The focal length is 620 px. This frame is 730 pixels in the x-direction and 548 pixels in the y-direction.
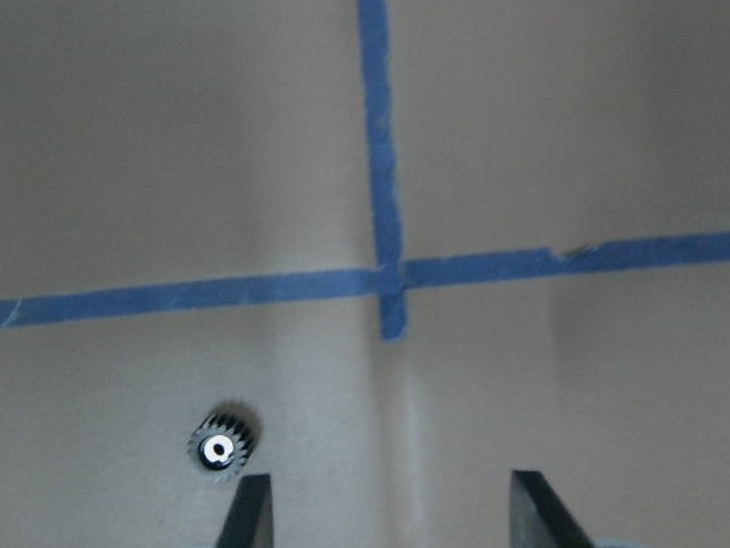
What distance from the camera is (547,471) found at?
0.222 metres

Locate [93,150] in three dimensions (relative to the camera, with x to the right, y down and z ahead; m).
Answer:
(-0.097, -0.044, 0.218)

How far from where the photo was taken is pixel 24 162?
0.719 feet

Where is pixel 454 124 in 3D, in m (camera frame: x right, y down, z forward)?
(0.030, -0.051, 0.211)

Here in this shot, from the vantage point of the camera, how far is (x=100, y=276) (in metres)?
0.222

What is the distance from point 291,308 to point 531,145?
0.100 meters

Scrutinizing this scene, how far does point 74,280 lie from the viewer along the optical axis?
0.223 meters

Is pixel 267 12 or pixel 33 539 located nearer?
pixel 267 12

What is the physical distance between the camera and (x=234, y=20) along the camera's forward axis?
0.211 m

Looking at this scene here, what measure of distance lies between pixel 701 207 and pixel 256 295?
6.08 inches

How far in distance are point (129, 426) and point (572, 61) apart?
20.3cm

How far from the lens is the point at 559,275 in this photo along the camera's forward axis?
0.215 meters

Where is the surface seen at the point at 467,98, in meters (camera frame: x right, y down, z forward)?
(0.035, -0.059, 0.210)

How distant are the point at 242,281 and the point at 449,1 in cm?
11.8

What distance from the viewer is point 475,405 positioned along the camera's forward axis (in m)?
0.220

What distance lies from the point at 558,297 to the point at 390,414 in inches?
2.82

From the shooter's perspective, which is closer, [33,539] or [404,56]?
[404,56]

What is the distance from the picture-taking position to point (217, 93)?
0.214 meters

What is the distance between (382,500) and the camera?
8.88 inches

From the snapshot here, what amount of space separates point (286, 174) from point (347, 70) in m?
0.041
